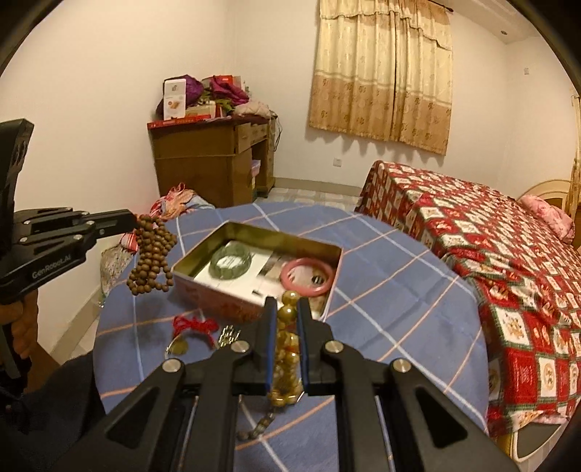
**Question:** Which of these two is further from the camera: the spot at pixel (211, 191), the spot at pixel (312, 187)?
A: the spot at pixel (211, 191)
B: the spot at pixel (312, 187)
**Answer:** B

**Question:** Which of these two is further from the camera: the spot at pixel (201, 284), the spot at pixel (359, 161)?
A: the spot at pixel (359, 161)
B: the spot at pixel (201, 284)
**Answer:** A

**Question:** Which of these two is further from the camera: the spot at pixel (439, 141), the spot at pixel (173, 304)?
A: the spot at pixel (173, 304)
B: the spot at pixel (439, 141)
**Answer:** B

**Question:** For the log: distance between the spot at pixel (448, 382) and the spot at pixel (359, 161)?
A: 2.3 metres
B: 0.7 metres
C: 4.1 metres
D: 1.3 metres
**Answer:** A

**Question:** The spot at pixel (211, 191) to the spot at pixel (201, 284), how far?
A: 1.2 metres
B: 0.8 metres
**Answer:** A

**Question:** Distance, the spot at pixel (173, 304) to the spot at pixel (439, 141)?
A: 4.5 metres
B: 7.9 metres
C: 2.6 metres
**Answer:** C

